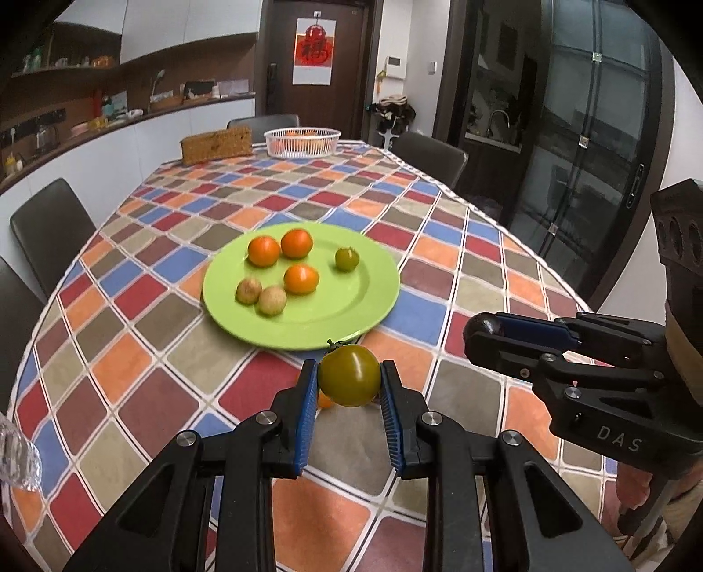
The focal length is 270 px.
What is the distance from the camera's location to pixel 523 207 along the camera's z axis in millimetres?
1210

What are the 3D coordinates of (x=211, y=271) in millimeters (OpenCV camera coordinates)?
(-159, -32, 282)

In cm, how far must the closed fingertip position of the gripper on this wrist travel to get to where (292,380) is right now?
10.3

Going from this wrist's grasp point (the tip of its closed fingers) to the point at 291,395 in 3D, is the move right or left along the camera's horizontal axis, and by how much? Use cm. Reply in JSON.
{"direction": "left", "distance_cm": 2.1}

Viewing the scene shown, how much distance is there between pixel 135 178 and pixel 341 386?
79.75 inches

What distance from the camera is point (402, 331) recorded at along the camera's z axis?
267 millimetres

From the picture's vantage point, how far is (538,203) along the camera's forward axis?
1.116 m

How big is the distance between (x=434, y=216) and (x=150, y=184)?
80.2 centimetres

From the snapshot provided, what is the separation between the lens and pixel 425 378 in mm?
228

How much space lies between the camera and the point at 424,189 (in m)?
0.617

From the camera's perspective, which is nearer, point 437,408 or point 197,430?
point 197,430

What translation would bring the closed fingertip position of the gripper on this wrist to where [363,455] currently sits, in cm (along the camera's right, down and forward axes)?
(1.1, 7.8, 4.3)

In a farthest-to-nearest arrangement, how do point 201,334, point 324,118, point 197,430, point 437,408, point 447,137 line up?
point 324,118 > point 447,137 > point 201,334 > point 437,408 > point 197,430

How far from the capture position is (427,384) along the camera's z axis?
0.223 metres

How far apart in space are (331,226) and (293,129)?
0.744m

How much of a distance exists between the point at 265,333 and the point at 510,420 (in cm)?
23.6

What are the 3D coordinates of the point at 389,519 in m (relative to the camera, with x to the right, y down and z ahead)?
(0.027, 0.149, 0.137)

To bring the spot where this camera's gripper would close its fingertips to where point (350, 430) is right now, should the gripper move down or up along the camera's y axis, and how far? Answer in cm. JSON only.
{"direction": "down", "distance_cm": 6.4}

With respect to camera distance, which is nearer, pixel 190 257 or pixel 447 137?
pixel 190 257

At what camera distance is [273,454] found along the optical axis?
6.9 cm

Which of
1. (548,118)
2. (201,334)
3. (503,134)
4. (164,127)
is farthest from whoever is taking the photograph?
(503,134)

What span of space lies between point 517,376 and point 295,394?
100 mm

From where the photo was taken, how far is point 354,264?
0.316m

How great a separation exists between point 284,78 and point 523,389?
8.214 feet

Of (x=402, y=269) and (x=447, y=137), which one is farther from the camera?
(x=447, y=137)

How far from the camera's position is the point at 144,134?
47.21 inches

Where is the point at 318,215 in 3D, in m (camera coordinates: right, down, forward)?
(-0.052, -0.143, 0.446)
